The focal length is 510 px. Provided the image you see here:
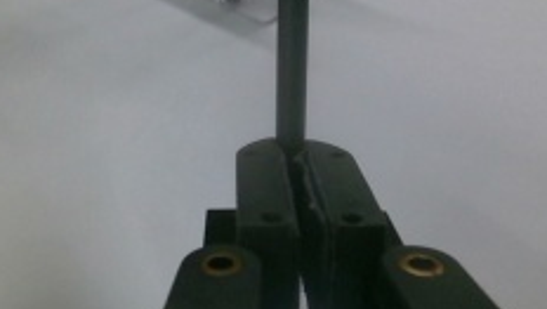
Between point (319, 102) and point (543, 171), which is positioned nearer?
point (543, 171)

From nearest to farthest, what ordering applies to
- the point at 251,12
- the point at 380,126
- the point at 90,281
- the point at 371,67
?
the point at 90,281 < the point at 380,126 < the point at 371,67 < the point at 251,12

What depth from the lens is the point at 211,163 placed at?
0.839 feet

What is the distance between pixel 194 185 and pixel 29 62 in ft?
0.58

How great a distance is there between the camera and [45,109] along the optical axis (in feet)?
1.00

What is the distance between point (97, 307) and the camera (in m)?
0.21

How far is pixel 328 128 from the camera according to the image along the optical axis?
0.849 ft

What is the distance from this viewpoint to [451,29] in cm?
29.2

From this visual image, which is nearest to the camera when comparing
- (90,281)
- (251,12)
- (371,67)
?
(90,281)

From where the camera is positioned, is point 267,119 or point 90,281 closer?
point 90,281

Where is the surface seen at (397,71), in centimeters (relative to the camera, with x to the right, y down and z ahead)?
(6.5, -4.4, 27.7)

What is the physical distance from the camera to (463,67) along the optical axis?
272 mm

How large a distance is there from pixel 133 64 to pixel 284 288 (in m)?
0.28

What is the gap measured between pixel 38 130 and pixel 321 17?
0.601ft

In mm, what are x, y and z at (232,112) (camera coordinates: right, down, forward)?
(-23, -23, 277)

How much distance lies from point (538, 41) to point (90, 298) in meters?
0.26

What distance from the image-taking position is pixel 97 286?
0.725ft

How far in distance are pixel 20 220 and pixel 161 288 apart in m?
0.09

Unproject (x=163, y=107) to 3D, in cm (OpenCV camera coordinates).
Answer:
(-6.3, -2.7, 28.9)

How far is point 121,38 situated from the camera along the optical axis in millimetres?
339

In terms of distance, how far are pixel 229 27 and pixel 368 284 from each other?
0.916 feet

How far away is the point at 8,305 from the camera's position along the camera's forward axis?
22.2 cm

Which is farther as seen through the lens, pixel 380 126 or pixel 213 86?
pixel 213 86
